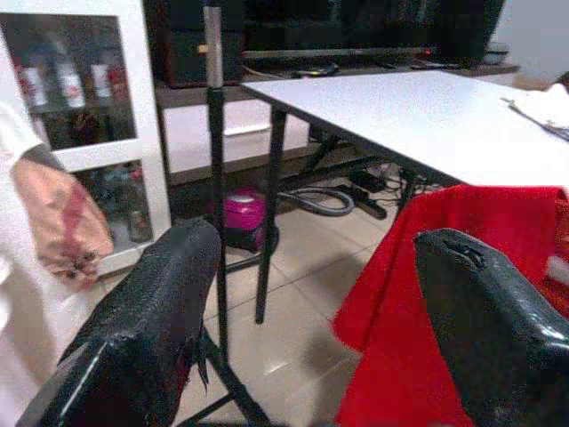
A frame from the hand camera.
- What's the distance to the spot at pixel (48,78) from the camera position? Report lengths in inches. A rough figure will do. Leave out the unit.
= 35
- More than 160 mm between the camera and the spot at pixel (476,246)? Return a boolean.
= false
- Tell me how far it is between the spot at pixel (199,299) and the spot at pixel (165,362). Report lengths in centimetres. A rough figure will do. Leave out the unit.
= 2
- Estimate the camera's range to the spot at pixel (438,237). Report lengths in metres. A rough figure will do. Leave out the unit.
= 0.09
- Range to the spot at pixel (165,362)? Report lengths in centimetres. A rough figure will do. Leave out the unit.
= 6
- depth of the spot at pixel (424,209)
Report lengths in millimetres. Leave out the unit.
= 377
